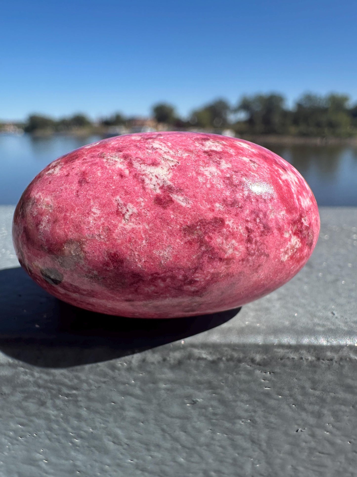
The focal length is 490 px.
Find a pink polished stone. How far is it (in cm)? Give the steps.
Pixel: (165, 225)
Endpoints: (12, 232), (317, 218)
Apparent size = √((317 - 12)² + (232 - 218)²) = 305 px
True size ≈ 6.3 cm
Distance from the camera = focal length · true size / apparent size = 490 · 6.3 / 305 = 10.1 cm
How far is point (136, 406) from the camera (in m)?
0.103
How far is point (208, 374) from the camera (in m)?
0.103
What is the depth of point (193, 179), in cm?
10.2
